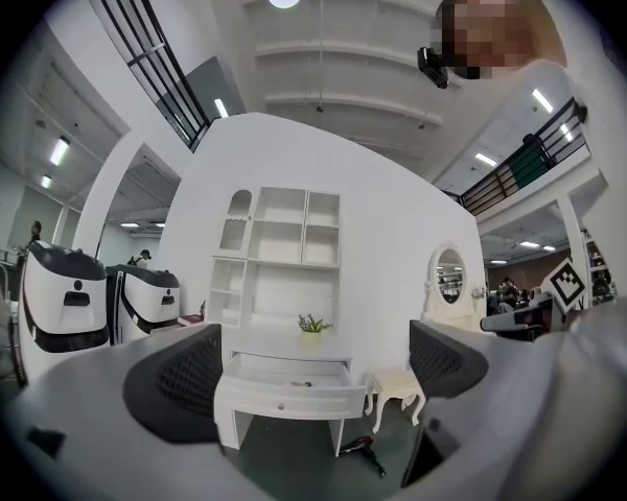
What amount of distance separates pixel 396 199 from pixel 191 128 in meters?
3.280

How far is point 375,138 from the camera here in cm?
444.4

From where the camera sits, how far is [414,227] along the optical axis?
1.484 meters

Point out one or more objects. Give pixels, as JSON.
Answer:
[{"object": "drawer", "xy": [291, 394]}]

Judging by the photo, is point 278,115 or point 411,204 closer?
point 411,204

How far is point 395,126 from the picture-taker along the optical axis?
12.825 feet

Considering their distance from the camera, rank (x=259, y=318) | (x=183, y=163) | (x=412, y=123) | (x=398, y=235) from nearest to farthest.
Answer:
(x=259, y=318) < (x=398, y=235) < (x=183, y=163) < (x=412, y=123)

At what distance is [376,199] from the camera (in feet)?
5.106

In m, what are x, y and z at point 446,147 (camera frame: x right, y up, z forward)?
(4.478, 3.504, 3.754)

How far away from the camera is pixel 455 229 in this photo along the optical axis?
1.490 metres

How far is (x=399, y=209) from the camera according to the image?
1.531 m

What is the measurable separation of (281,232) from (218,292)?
0.752 meters

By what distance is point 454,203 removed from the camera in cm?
157.7

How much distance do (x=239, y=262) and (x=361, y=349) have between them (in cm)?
124.8

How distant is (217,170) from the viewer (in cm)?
172.2

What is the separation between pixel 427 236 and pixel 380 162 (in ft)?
3.444

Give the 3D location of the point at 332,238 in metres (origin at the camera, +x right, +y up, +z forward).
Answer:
(0.179, 0.112, 1.449)

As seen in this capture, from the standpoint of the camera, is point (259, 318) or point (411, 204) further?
point (411, 204)
